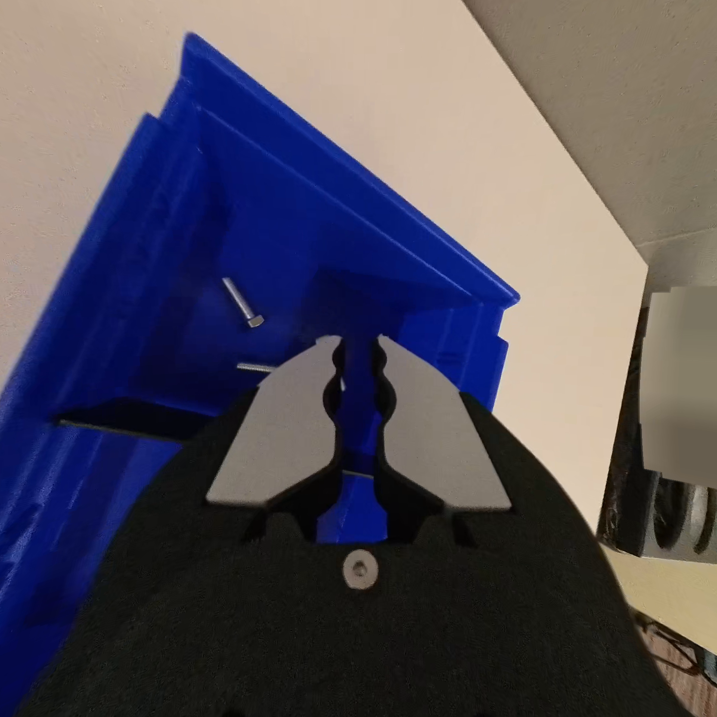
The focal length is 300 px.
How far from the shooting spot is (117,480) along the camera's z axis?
178 millimetres

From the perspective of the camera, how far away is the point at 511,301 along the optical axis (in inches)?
8.44

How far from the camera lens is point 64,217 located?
165mm

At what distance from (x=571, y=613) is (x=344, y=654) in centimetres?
3.3

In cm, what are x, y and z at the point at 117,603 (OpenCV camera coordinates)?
(-3.8, 3.9, 4.7)

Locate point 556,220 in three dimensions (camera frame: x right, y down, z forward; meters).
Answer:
(0.275, -0.192, 0.417)

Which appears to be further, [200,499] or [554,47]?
[554,47]

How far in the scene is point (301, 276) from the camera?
23.3 centimetres

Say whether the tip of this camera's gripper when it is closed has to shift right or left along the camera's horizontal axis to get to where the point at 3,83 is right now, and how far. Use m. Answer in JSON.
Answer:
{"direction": "left", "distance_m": 0.178}

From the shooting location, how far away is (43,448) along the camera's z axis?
0.12m

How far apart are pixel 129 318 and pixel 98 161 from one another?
0.10 metres

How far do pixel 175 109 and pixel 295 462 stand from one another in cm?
13.7

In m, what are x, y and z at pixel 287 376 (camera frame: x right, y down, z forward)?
(-0.023, 0.006, 0.097)

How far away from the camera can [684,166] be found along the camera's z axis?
15.13 inches

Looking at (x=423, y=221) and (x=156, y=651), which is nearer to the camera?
(x=156, y=651)

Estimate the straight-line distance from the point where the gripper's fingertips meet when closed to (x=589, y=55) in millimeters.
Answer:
425

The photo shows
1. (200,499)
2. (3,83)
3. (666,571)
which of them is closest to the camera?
(200,499)

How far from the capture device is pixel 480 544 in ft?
0.18

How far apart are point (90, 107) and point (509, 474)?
26.8 centimetres

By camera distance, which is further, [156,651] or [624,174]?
[624,174]

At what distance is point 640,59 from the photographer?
30.4 cm

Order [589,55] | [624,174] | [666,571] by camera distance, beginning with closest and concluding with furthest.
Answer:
[589,55] → [624,174] → [666,571]

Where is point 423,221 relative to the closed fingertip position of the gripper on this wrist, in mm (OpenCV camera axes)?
(37, -67, 27)

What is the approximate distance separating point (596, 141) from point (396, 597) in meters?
0.56

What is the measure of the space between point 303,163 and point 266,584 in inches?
6.57

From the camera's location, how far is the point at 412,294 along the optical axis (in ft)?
0.80

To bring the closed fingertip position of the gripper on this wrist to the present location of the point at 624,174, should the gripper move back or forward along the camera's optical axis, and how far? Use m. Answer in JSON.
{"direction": "forward", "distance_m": 0.274}
